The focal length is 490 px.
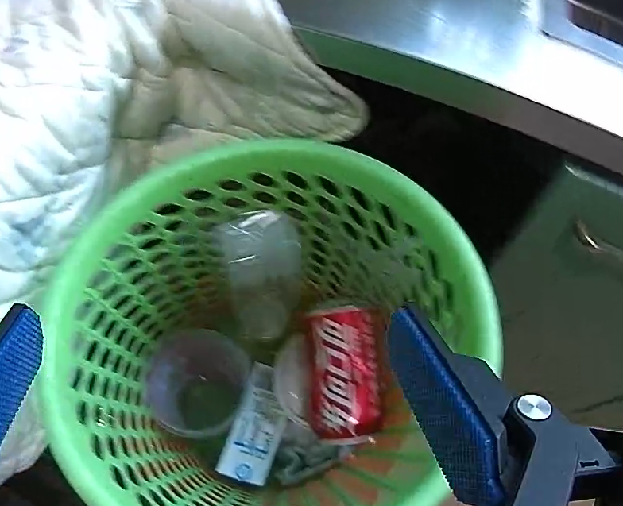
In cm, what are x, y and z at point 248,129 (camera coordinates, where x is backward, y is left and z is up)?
(-42.8, 5.6, 11.0)

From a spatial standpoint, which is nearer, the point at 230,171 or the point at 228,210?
the point at 230,171

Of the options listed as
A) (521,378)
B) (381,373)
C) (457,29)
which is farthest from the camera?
(521,378)

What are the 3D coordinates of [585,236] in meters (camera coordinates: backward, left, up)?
(-0.338, -0.214, 0.005)

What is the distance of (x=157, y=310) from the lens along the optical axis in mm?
387

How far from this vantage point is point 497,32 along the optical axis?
0.294m

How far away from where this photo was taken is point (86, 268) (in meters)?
0.286

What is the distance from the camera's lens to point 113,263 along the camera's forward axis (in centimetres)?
31.0

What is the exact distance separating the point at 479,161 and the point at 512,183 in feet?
0.113

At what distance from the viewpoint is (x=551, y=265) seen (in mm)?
406

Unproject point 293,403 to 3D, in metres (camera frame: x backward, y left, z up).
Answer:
(-0.402, 0.011, -0.127)

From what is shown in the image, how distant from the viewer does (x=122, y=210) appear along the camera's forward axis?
297 millimetres

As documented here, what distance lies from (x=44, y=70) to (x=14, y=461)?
0.315 meters

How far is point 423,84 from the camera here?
0.296 metres

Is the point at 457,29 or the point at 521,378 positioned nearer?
the point at 457,29

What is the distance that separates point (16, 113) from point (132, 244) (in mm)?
118

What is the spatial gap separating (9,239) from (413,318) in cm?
25.6

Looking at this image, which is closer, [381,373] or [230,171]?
[230,171]

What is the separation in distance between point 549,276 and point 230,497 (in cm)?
33.2

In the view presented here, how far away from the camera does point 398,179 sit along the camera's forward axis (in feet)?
1.019

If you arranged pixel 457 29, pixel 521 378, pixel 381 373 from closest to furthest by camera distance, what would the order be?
pixel 457 29
pixel 381 373
pixel 521 378

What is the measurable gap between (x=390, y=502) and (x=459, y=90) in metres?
0.242

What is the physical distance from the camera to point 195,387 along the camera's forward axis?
415mm
